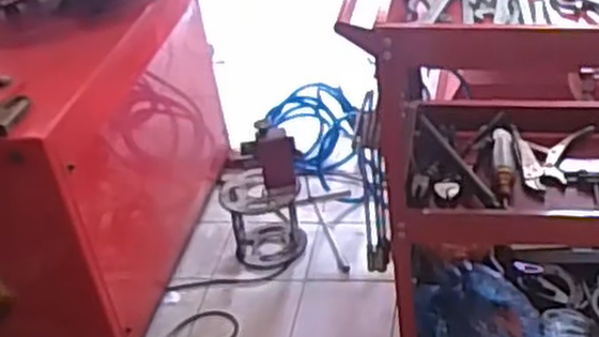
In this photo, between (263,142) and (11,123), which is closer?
(11,123)

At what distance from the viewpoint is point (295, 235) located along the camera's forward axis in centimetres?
205.7

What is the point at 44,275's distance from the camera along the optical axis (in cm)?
163.5

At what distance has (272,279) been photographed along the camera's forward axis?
195.0 centimetres

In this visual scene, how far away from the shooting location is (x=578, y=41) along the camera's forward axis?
2.236m

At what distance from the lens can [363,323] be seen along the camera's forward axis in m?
1.751

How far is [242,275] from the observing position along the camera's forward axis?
1988mm

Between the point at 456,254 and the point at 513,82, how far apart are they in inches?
34.71

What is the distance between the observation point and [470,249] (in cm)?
160.3

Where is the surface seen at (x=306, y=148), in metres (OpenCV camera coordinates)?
(0.023, -0.052, 2.198)

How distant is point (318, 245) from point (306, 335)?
32.1 cm

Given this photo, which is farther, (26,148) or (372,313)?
(372,313)

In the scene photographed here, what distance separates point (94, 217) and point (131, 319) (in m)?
0.463

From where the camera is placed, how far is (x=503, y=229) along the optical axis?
1595 mm

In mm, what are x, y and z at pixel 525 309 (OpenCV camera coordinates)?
(414, 260, 1464)

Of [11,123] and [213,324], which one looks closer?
[11,123]

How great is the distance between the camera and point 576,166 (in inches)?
56.73

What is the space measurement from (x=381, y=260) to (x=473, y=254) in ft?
0.859

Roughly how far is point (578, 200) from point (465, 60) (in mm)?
954

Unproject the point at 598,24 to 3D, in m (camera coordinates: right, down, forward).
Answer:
(0.454, -0.223, 1.216)

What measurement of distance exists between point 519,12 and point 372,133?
0.957 ft
